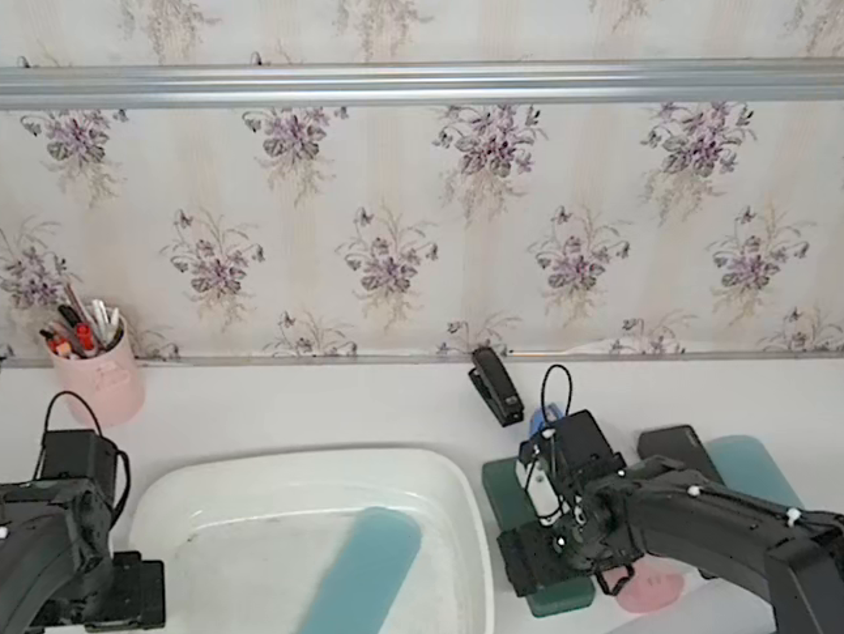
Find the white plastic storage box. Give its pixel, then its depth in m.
(250, 535), 1.060 m
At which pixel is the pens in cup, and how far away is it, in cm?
(72, 339), 107.3 cm
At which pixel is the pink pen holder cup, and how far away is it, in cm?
(113, 378), 109.9 cm
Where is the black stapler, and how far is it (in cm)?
(494, 384), 116.3 cm
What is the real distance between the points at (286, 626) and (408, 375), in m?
0.388
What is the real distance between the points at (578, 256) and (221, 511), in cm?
52.7
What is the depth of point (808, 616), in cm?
55.8
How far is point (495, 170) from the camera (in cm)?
107.7
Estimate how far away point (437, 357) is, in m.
1.271
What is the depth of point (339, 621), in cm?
99.3
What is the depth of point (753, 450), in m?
1.132
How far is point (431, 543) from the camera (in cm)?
105.3
